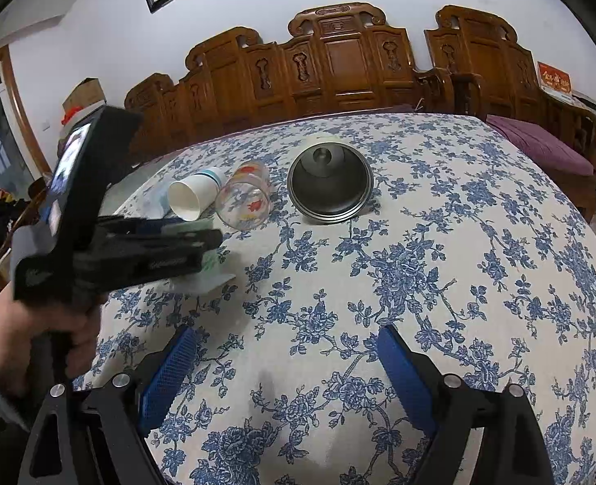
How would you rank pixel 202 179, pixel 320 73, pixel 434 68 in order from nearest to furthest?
pixel 202 179
pixel 434 68
pixel 320 73

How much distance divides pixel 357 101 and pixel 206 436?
4.569ft

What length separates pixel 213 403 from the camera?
150 mm

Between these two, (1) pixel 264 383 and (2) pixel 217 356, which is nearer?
(1) pixel 264 383

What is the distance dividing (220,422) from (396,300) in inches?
6.36

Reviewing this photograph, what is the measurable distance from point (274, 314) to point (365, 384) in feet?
0.312

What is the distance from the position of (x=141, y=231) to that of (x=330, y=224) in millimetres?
198

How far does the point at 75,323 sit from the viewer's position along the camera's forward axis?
10.9 centimetres

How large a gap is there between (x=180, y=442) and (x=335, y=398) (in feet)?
0.390

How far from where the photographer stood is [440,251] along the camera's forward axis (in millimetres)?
213

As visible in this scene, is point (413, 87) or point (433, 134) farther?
point (413, 87)

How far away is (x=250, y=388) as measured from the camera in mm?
156

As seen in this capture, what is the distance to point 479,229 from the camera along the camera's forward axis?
0.220 metres

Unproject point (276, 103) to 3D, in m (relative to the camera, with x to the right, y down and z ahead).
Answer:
(-0.112, -0.786, 1.267)

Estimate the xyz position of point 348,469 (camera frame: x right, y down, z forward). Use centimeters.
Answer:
(3.2, 13.0, 10.0)

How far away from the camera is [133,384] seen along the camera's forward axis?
0.207 ft

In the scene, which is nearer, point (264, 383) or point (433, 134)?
point (264, 383)

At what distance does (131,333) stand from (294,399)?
0.634 feet

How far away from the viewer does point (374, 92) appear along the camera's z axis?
1098 mm

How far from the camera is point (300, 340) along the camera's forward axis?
7.08 inches

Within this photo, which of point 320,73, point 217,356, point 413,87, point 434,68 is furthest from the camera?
point 320,73

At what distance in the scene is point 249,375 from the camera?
16.4cm

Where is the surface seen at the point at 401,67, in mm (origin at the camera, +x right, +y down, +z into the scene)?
(538, -909, 985)
